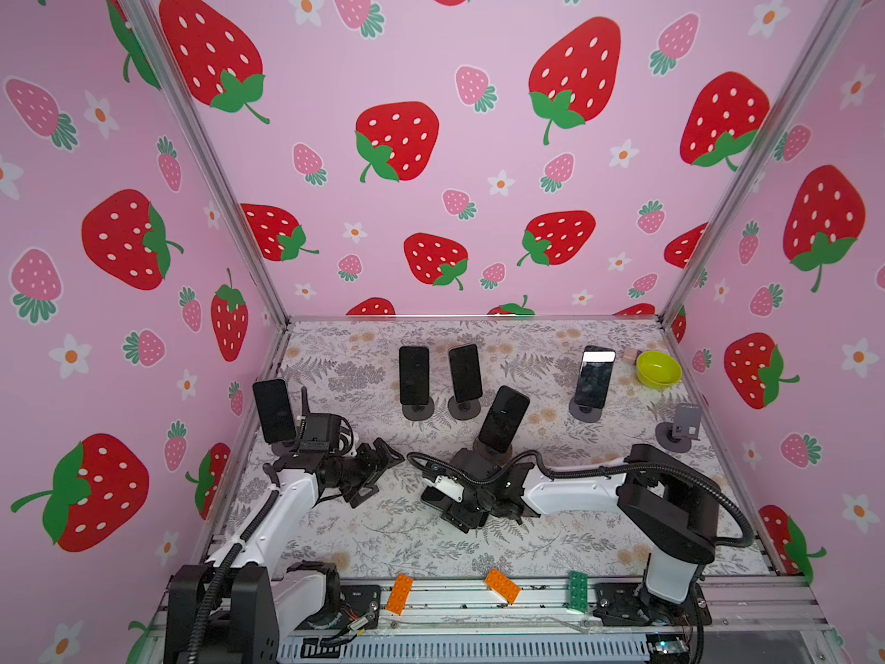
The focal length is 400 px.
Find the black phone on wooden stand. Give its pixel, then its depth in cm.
(499, 426), 102.2 cm
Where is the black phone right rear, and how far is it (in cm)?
(596, 366), 96.2 cm
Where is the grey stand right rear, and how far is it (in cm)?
(586, 414), 102.2 cm
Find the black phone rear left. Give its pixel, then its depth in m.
(415, 369), 0.952 m
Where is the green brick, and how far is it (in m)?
(578, 582), 0.768 m
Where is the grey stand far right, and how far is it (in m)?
(686, 426), 0.926 m
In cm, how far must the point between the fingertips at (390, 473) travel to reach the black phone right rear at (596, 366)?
53.5
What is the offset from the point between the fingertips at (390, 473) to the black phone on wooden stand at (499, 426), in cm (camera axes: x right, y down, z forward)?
24.8, -7.1, 17.0
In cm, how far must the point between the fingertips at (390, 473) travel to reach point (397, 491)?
7.1
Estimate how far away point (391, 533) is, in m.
0.844
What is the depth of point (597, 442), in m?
0.974
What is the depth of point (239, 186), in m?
0.948
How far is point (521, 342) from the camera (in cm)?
118.2
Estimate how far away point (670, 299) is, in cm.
121.7
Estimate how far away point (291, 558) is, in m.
0.812
